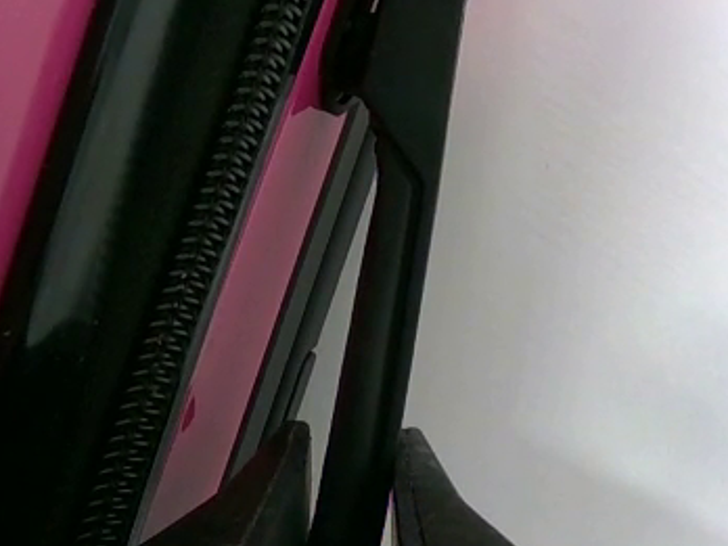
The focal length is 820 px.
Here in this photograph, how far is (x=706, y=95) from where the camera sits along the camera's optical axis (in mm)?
204

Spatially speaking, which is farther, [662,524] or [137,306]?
[662,524]

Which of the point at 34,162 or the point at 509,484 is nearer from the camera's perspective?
the point at 34,162

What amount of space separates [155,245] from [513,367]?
4.18 inches

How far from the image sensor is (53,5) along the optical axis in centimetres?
11.3

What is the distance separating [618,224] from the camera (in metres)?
0.202

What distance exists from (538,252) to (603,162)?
0.091ft

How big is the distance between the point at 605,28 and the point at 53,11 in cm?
14.2

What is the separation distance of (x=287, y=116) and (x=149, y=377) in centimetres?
4.7

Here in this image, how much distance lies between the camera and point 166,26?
12.2cm

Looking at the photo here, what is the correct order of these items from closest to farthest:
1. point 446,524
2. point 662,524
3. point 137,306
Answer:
point 446,524, point 137,306, point 662,524

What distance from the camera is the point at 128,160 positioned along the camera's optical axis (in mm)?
121

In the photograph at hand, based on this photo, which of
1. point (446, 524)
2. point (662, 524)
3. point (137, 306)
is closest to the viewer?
point (446, 524)

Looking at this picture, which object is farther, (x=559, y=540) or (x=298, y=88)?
(x=559, y=540)

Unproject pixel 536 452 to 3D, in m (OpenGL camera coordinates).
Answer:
(0.042, -0.045, -0.196)

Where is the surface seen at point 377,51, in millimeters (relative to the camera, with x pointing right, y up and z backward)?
(2, 35, -134)

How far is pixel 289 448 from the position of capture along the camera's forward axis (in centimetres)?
12.5

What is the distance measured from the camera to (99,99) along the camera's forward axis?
0.119 meters

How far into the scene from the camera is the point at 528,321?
20.1cm

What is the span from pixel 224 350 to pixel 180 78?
0.047 meters

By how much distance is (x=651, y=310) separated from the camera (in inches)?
7.80

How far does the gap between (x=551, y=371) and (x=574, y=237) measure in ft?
0.111

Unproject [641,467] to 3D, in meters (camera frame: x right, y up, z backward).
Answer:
(0.067, -0.048, -0.193)
